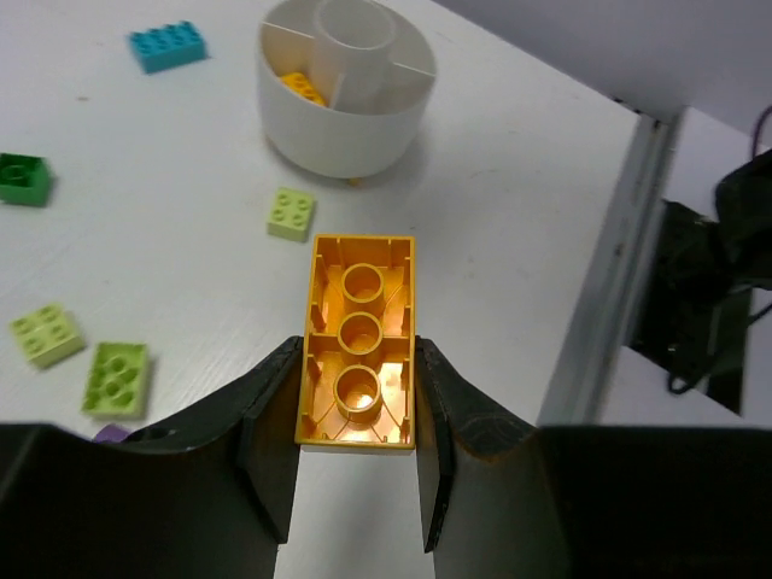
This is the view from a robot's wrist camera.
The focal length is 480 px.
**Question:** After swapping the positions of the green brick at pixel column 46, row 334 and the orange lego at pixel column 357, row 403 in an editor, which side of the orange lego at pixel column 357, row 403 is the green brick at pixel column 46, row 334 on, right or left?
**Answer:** Right.

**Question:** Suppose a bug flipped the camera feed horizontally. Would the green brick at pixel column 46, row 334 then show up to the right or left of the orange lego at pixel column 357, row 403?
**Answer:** Right.

